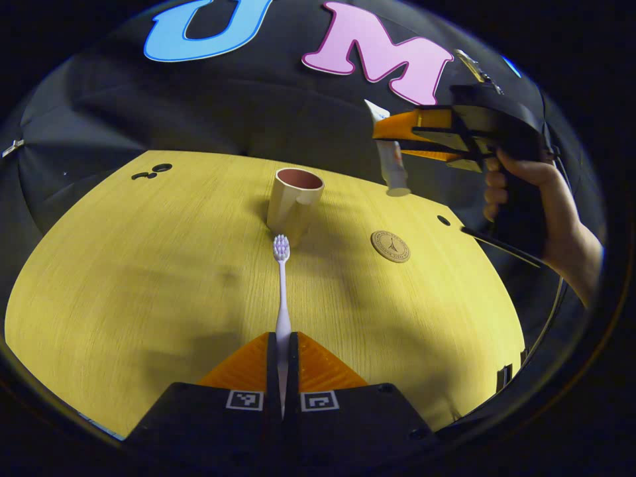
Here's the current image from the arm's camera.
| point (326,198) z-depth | 48.0 centimeters |
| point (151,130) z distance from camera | 37.5 centimeters |
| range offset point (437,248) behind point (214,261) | 21.8 centimeters |
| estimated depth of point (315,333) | 22.8 centimeters |
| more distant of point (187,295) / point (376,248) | Point (376,248) |
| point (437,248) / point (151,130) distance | 83.9 centimeters |
